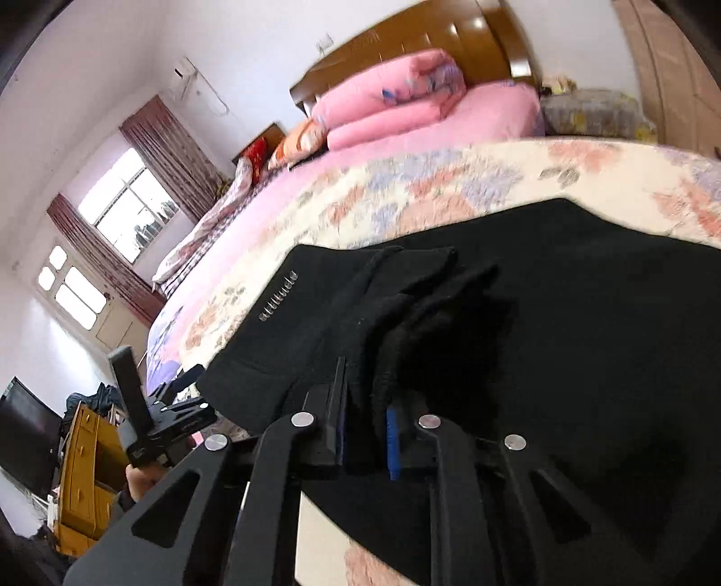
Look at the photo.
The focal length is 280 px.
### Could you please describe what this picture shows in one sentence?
A gripper is positioned over a black garment lying on a floral-covered bed, in a room with white walls and curtained windows.

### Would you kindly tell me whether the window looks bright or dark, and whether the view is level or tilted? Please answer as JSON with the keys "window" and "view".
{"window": "bright", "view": "tilted"}

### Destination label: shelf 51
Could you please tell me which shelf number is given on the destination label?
The label gives shelf number 51.

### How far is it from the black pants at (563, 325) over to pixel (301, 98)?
Straight-line distance, the black pants at (563, 325) to pixel (301, 98): 2376 millimetres.

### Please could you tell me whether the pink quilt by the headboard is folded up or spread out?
It is folded up.

